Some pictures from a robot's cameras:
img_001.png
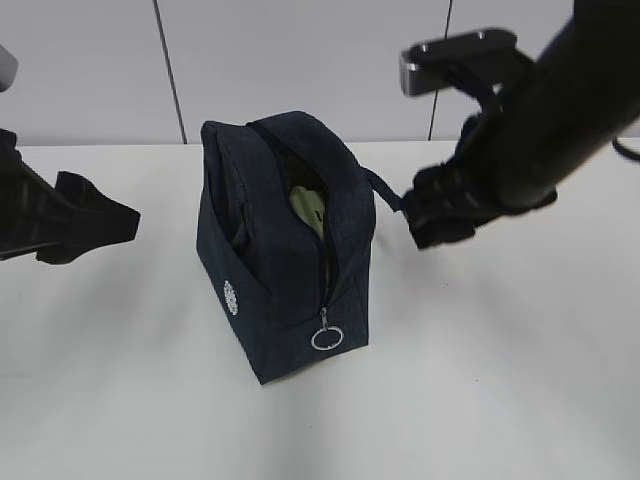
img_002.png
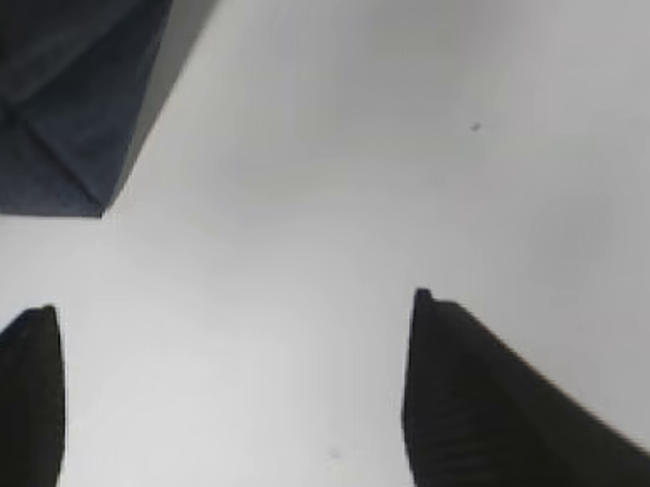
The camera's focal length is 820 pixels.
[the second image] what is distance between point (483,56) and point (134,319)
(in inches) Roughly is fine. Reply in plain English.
A string stretched from point (483,56) to point (134,319) would measure 6 inches.
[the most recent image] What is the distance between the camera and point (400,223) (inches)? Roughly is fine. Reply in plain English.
The distance from the camera to point (400,223) comes out to 12 inches.
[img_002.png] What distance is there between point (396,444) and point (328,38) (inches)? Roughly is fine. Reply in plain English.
The straight-line distance between point (396,444) and point (328,38) is 6 inches.
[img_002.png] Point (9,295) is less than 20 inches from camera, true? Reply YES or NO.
YES
